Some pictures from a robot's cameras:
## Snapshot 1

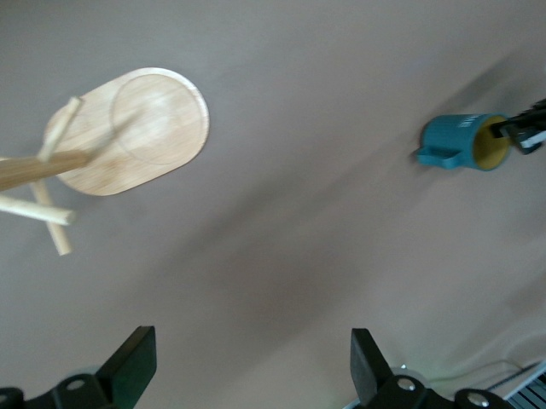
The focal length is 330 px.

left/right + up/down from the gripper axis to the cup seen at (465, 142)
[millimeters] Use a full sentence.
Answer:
Lining up the fingers on the cup seen at (465, 142) means moving them 265 millimeters right and 126 millimeters up.
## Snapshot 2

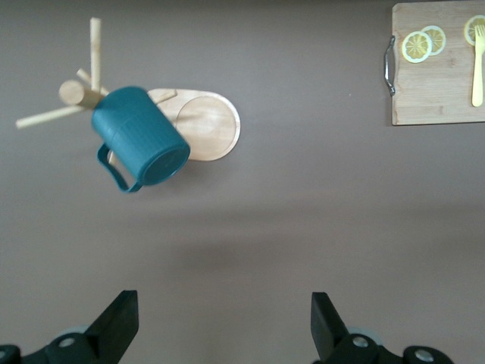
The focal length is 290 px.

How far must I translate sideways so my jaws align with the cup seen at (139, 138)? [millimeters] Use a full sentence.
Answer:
The lateral offset of the cup seen at (139, 138) from the gripper fingertips is 105 millimeters left.
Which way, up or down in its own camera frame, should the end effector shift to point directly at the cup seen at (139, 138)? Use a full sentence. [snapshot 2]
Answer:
As shown by the wrist cam, the gripper reaches the cup seen at (139, 138) in aim by moving up.
